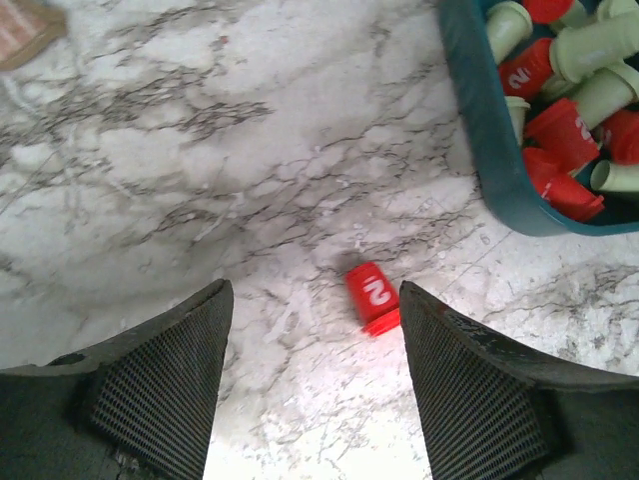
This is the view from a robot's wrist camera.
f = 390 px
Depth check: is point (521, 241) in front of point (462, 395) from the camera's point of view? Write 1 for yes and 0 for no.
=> 0
